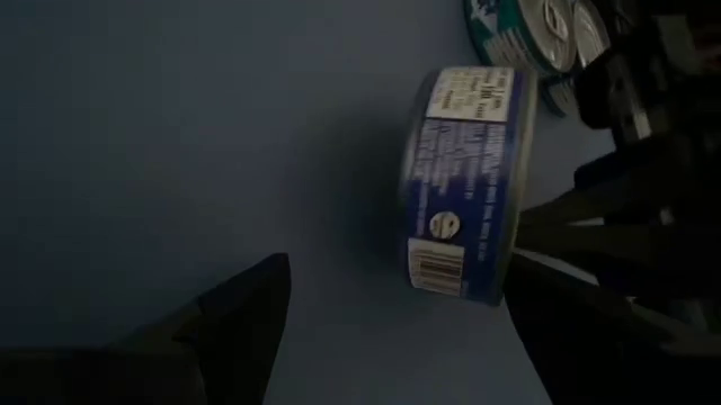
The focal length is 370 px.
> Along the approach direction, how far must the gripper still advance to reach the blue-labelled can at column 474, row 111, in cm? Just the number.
1.1
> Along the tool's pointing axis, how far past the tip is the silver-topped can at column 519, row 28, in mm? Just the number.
141
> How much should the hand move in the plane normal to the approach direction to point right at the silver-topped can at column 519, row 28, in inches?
right 3.2, up 3.2
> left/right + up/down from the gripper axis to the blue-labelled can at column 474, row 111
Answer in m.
right 0.022, up 0.045
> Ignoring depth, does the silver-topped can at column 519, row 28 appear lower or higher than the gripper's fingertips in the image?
higher
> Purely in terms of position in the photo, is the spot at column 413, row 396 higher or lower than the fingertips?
lower
